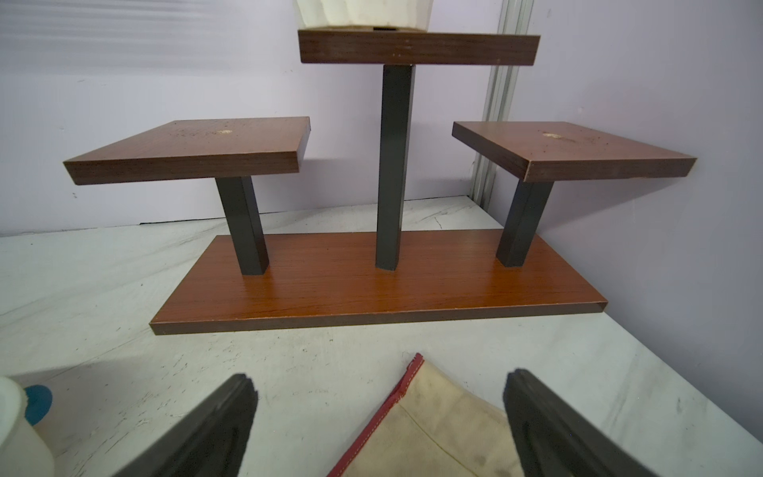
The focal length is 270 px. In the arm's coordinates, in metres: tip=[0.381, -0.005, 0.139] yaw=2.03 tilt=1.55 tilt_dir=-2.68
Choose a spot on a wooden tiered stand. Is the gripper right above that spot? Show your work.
Wooden tiered stand: at (372, 284)
Spot straight below the gripper: below the image
Error right in the image ≈ -0.007 m
Error up in the image ≈ 0.185 m
Image right, in the arm's axes = (cos(yaw), sin(yaw)) = (cos(2.03), sin(2.03)) = (-0.443, 0.896)
Image up, in the arm's axes = (-sin(yaw), cos(yaw)) = (-0.896, -0.443)
Move = error right · image right + error up · image up = -0.007 · (-0.443, 0.896) + 0.185 · (-0.896, -0.443) = (-0.163, -0.088) m
New position = tip + move = (0.381, -0.005) + (-0.163, -0.088) = (0.218, -0.093) m
Distance to move = √((-0.163)² + (-0.088)²) = 0.185 m
Lined up (within 0.02 m)? 0.185 ≥ 0.02, so no
